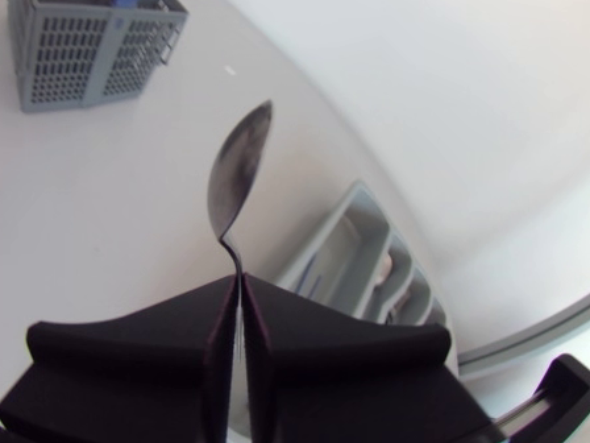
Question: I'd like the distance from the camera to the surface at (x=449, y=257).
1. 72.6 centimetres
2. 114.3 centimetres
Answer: 1

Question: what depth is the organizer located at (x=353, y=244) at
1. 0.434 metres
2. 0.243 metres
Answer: 1

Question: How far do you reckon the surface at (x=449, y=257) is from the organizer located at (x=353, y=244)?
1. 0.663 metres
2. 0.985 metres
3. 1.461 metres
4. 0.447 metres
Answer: 4

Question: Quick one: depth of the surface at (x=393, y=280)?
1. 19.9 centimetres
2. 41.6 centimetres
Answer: 2

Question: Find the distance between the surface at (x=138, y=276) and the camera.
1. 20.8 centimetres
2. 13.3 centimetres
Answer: 1

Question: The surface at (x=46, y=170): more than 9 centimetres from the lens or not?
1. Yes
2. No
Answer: 1

